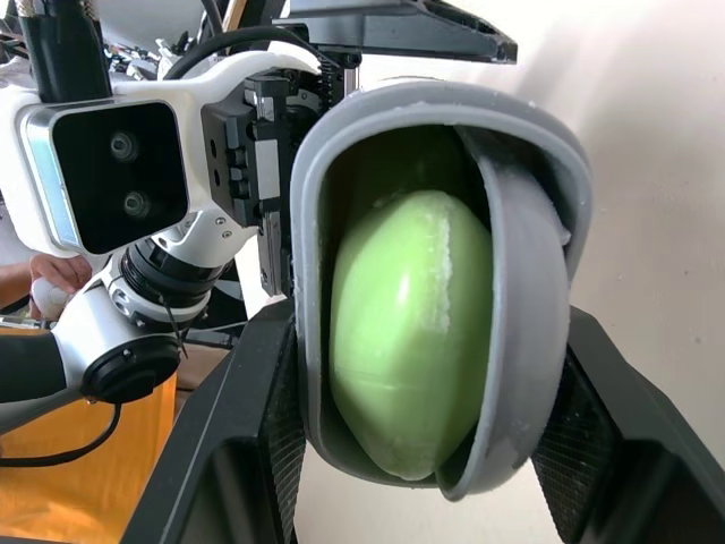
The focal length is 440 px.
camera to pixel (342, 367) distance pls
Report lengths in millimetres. 62
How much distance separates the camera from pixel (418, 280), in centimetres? 5.6
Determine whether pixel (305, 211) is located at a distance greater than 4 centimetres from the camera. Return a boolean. True
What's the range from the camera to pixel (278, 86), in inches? 5.6
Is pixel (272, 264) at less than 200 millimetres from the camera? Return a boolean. True
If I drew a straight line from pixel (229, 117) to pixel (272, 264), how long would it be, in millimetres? 48
